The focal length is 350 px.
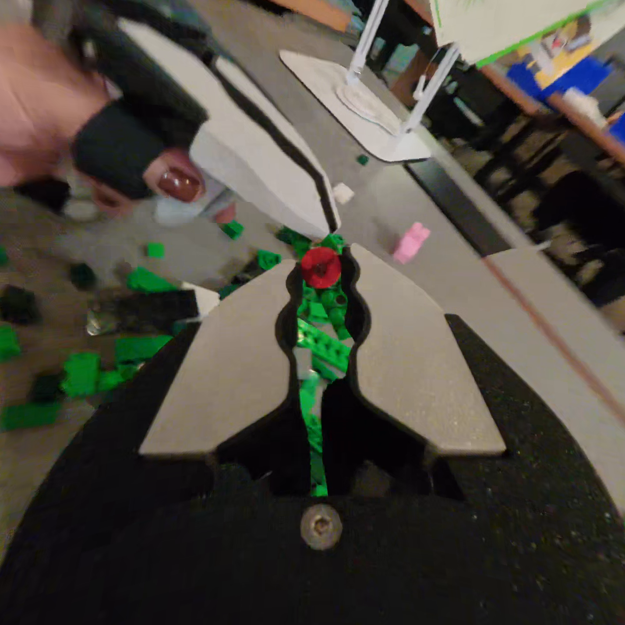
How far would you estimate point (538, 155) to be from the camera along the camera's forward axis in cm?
194.8

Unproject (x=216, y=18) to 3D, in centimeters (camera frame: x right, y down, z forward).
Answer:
(-12.3, -38.3, 42.8)

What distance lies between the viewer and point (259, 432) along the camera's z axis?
70 mm

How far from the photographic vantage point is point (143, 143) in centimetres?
11.5

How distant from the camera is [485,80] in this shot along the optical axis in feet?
4.754

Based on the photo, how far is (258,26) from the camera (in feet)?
1.590

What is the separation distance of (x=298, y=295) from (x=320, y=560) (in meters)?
0.077

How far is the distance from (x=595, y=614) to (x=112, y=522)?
2.59 inches

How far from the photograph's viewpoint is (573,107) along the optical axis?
1211mm

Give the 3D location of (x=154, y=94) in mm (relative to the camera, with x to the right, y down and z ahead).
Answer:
(-47, -67, 103)

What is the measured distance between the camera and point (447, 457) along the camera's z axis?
0.211 ft

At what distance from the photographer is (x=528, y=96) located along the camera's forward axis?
140.8 centimetres

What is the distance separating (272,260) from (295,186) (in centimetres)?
11.9

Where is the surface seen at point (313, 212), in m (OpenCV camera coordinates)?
(0.001, -0.038, 0.126)

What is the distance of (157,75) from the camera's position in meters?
0.099

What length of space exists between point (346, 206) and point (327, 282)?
21.6cm

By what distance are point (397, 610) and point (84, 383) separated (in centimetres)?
14.7

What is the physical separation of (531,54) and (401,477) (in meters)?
0.416
